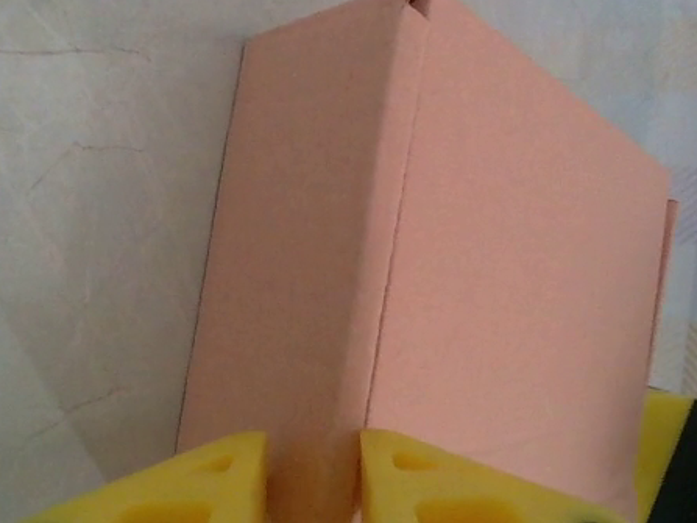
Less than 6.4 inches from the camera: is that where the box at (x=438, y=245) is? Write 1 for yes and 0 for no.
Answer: 1
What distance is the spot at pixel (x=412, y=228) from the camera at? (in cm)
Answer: Around 9.6 centimeters
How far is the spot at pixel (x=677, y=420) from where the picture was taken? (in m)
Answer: Around 0.239 meters
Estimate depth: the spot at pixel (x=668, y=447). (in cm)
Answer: Around 23.7 centimeters
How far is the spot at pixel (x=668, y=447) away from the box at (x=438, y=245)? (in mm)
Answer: Around 184 millimeters
